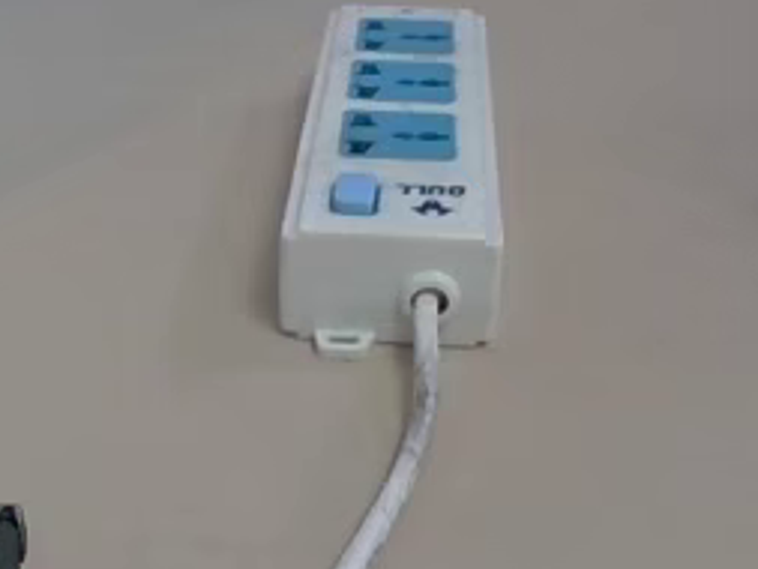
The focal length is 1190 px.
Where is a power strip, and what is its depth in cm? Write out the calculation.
Pixel: (390, 220)
Edge pixels: (295, 181), (495, 181)
Span in pixels = 495 - 295 = 200 px
Physical span: about 4.9 cm
Depth = focal length * physical span / span in pixels = 1190 * 4.9 / 200 = 29.2 cm
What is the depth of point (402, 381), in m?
0.28
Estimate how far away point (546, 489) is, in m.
0.26
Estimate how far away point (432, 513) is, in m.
0.25
